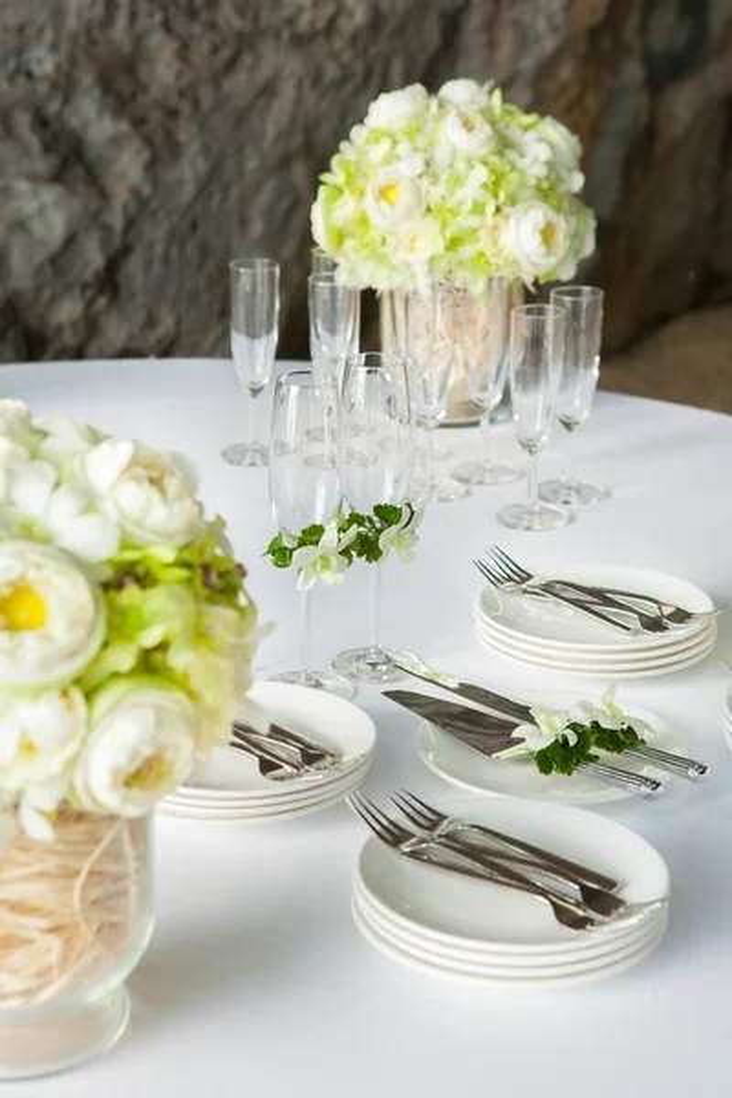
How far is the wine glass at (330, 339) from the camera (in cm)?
248.0
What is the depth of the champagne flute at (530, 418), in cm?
224.1
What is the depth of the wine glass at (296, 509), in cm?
185.0
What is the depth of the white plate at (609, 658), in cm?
193.4
